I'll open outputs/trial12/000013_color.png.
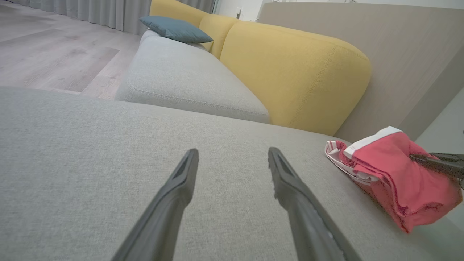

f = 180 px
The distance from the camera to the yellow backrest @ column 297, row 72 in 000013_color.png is 27.1 inches.
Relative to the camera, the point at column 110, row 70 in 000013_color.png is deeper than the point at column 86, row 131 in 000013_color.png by 44.3 inches.
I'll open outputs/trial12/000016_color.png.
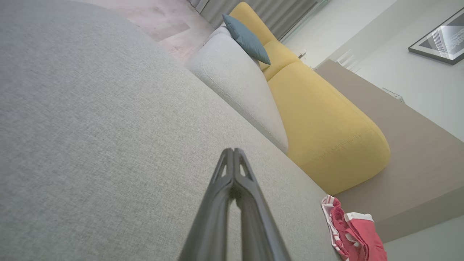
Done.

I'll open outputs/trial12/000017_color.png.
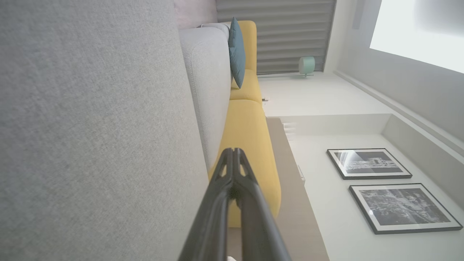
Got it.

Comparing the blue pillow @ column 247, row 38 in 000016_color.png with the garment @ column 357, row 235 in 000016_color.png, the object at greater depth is the blue pillow.
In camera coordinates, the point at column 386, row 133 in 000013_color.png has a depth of 13.9 inches.
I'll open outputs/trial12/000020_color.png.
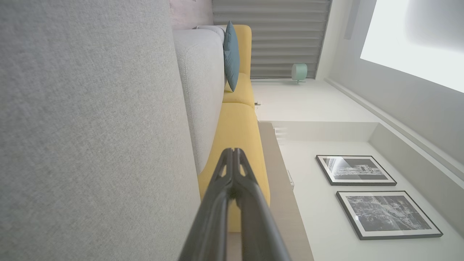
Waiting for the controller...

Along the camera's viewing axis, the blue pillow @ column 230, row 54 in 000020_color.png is 62.0 inches out.
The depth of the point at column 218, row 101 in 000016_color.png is 17.1 inches.
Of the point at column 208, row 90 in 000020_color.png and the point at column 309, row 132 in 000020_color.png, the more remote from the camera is the point at column 309, row 132 in 000020_color.png.
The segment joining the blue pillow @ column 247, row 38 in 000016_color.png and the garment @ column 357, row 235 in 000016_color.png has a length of 65.1 inches.
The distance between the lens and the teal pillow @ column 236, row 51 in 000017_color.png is 62.1 inches.
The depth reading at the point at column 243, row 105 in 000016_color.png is 26.6 inches.
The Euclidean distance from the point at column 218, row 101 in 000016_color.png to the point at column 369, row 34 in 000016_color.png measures 79.1 inches.
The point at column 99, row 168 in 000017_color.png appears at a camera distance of 5.9 inches.
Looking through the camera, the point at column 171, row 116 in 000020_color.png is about 12.5 inches away.
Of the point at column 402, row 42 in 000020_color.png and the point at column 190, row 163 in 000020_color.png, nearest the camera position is the point at column 190, row 163 in 000020_color.png.
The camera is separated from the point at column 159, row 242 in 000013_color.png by 2.2 inches.
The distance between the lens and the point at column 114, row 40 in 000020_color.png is 6.8 inches.
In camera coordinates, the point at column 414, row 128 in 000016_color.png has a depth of 31.8 inches.
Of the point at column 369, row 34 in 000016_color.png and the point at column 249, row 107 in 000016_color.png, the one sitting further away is the point at column 369, row 34 in 000016_color.png.
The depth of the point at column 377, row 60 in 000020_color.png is 92.9 inches.
